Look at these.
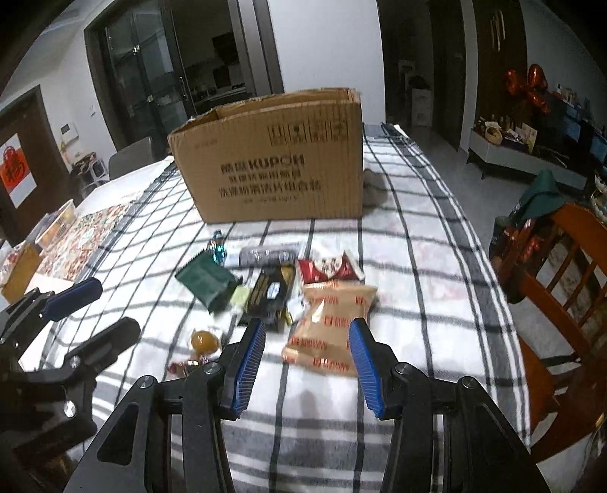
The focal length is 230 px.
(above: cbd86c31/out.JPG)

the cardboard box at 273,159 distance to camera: 9.6 inches.
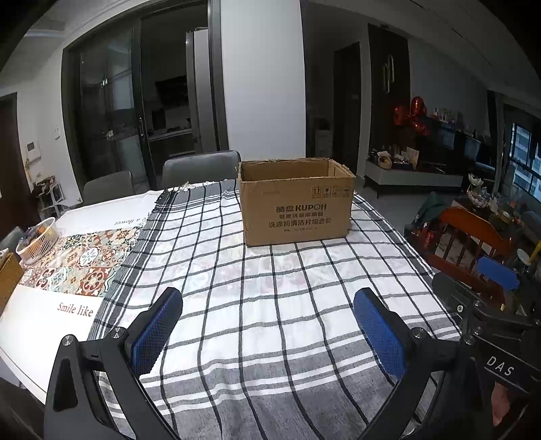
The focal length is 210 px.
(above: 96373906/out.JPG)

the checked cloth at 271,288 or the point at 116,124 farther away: The point at 116,124.
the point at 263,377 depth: 8.9 inches.
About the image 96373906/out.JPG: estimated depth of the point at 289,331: 11.2 inches.
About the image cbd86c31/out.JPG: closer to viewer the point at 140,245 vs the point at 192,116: The point at 140,245.
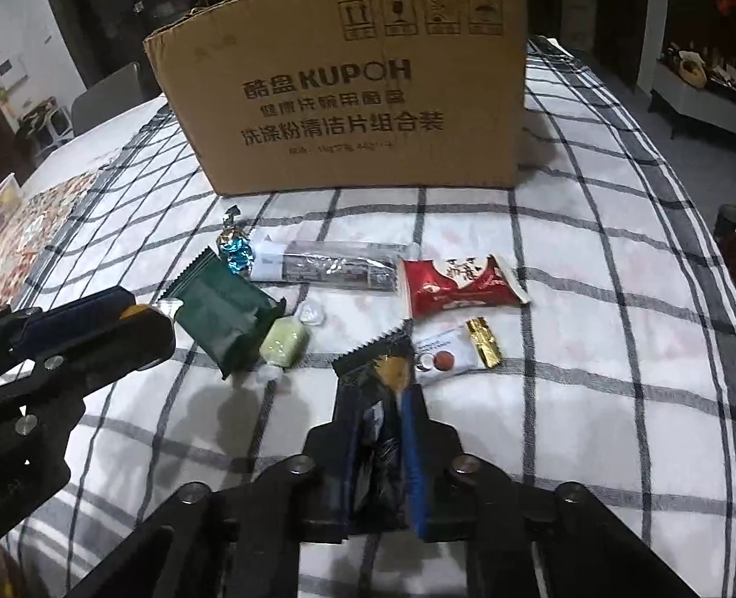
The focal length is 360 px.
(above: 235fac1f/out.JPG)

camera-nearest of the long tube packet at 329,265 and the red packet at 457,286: The red packet.
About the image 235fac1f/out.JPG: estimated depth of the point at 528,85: 12.8 inches.
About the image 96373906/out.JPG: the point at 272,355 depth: 9.9 inches.
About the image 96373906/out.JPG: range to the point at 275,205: 15.9 inches.
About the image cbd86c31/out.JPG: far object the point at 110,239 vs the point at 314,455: The point at 110,239.
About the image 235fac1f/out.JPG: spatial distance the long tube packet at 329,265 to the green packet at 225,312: 2.6 inches.
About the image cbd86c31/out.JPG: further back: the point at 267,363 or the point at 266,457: The point at 267,363.
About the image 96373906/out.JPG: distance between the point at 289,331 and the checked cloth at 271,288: 3.7 inches.
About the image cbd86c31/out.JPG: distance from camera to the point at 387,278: 9.0 inches.
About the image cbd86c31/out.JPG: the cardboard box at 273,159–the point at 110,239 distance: 17.0 inches.
